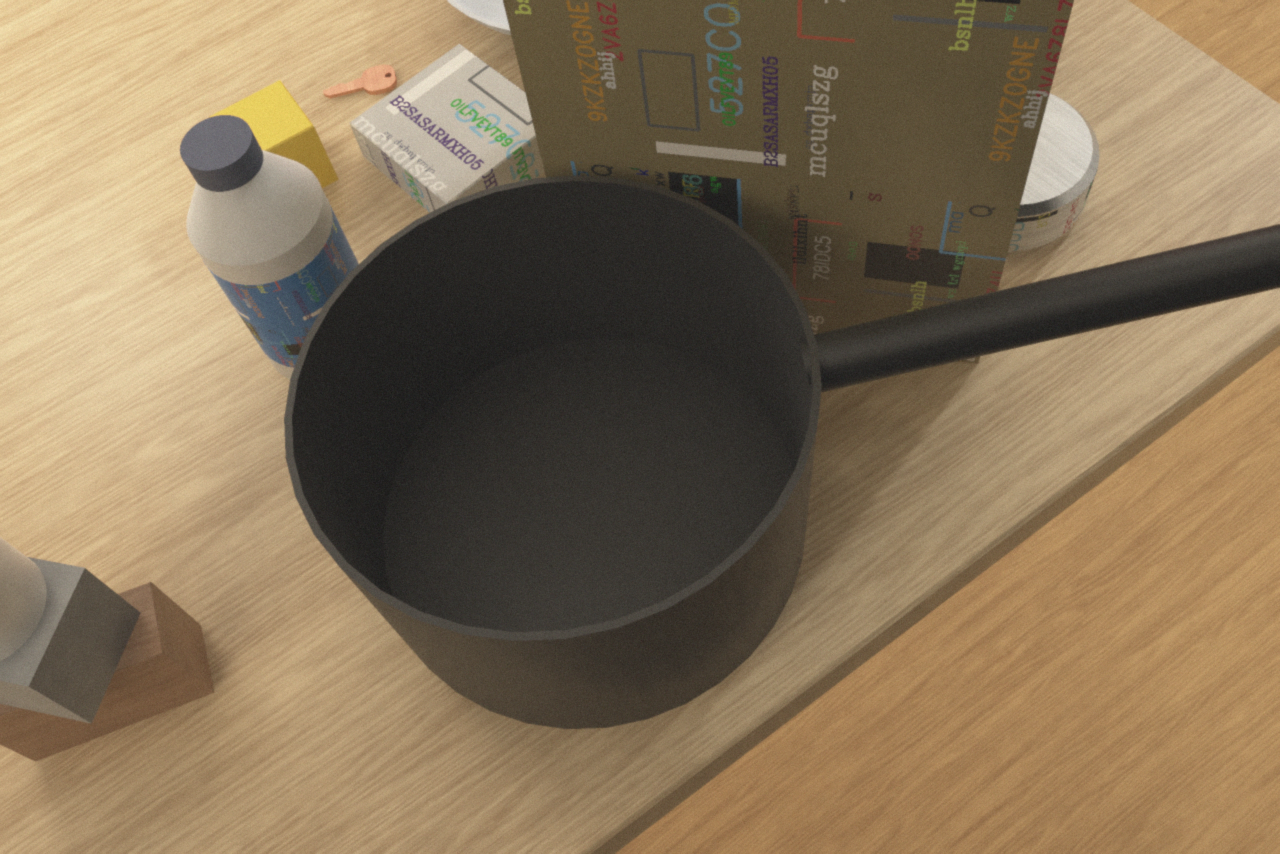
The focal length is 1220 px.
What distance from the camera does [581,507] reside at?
0.550 metres

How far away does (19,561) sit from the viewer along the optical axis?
435mm

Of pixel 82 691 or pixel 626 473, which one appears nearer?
pixel 82 691

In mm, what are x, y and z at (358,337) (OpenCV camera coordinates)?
(-116, -37, 504)

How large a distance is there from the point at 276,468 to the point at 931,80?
1.131ft

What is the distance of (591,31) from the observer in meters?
0.443

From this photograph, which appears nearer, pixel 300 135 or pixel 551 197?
pixel 551 197

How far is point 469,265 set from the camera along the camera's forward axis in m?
0.530

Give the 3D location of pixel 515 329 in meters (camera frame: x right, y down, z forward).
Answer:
(-0.059, -0.046, 0.577)

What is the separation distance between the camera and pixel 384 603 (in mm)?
417

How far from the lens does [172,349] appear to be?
62.1 cm

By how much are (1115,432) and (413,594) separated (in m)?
0.320

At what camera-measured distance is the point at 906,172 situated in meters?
0.470

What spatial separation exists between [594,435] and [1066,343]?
22.5 centimetres

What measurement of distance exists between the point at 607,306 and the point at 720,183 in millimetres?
97

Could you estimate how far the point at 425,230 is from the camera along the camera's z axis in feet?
1.642

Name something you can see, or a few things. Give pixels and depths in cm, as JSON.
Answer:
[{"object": "bottle", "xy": [263, 234], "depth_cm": 51.4}, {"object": "key", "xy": [368, 82], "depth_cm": 69.8}]

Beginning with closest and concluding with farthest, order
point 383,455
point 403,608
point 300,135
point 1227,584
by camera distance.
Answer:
point 403,608 < point 383,455 < point 300,135 < point 1227,584
